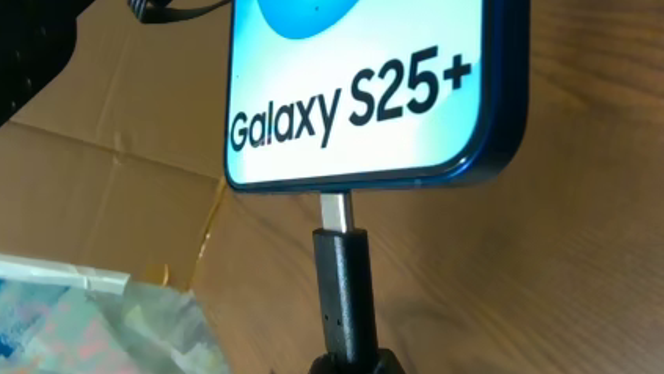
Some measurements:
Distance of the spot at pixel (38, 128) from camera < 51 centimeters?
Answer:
Nope
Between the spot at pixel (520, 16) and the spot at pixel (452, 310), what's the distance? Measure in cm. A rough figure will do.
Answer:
36 centimeters
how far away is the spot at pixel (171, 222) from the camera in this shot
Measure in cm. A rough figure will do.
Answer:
87 centimeters
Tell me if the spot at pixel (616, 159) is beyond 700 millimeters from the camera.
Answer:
Nope
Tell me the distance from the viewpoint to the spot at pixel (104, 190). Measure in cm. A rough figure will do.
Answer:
82 centimeters
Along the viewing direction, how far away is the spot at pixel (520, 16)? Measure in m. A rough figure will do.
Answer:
0.07 meters
